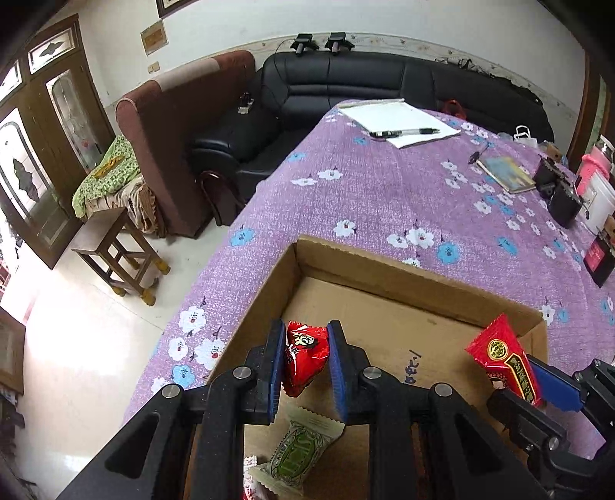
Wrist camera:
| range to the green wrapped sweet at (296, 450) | 94 millimeters |
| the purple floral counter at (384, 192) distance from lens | 232 millimeters |
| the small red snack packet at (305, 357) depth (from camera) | 107 millimeters |
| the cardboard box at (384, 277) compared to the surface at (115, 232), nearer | the cardboard box at (384, 277) |
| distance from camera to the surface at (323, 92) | 1020 millimeters |
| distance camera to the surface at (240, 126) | 986 millimeters |
